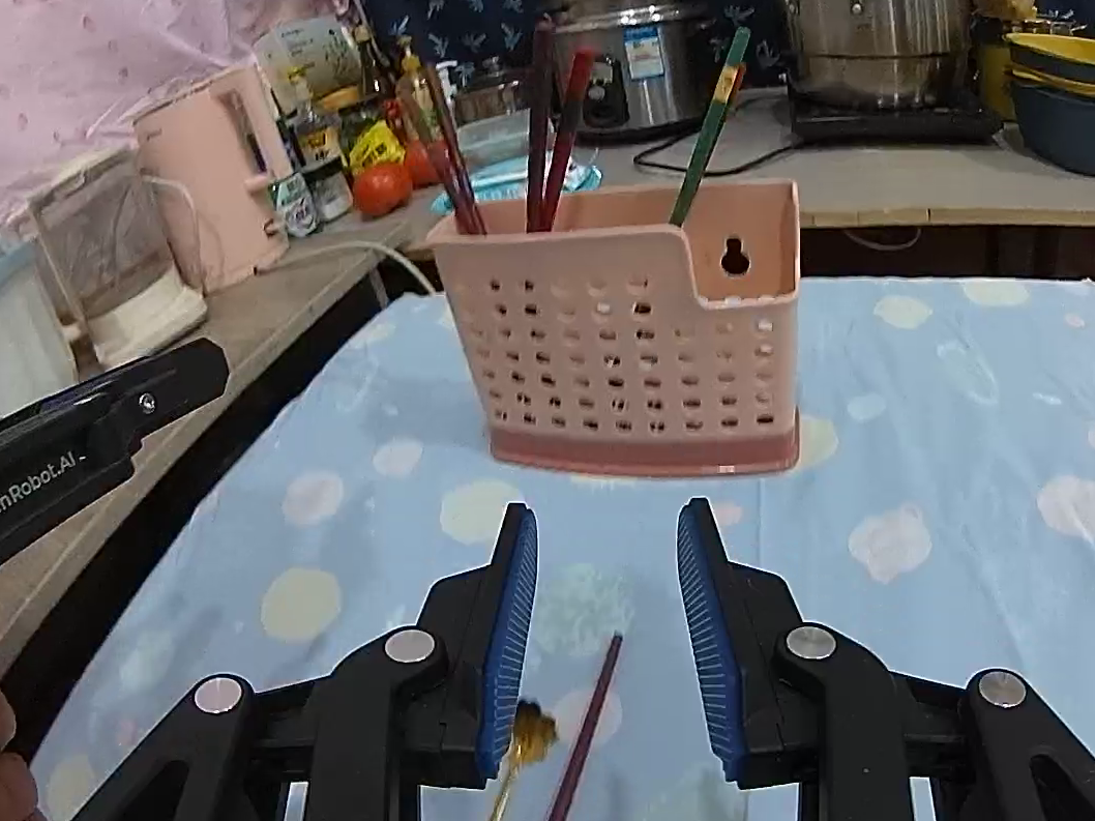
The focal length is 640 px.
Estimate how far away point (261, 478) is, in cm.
40.2
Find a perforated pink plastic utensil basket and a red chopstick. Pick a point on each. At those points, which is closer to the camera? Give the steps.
Perforated pink plastic utensil basket: pixel (632, 344), depth ≈ 31.5 cm
Red chopstick: pixel (581, 58), depth ≈ 24.1 cm
Compare the depths: 24.1 < 31.5
Closer to the camera: red chopstick
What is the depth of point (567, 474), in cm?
36.4
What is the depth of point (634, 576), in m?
0.29
